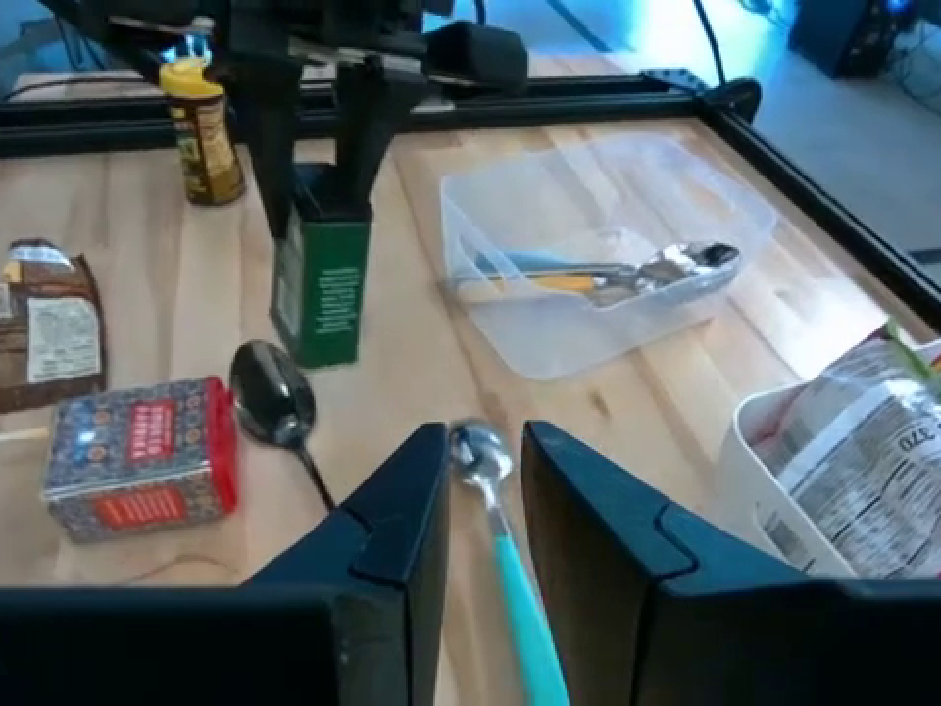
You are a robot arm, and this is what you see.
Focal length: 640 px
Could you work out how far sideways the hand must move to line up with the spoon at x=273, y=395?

Left 10.4 centimeters

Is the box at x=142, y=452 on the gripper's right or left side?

Left

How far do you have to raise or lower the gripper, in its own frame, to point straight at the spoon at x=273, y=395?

Down 9.6 centimeters

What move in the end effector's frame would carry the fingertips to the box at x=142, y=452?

Left 15.2 centimeters / down 9.7 centimeters / forward 17.1 centimeters

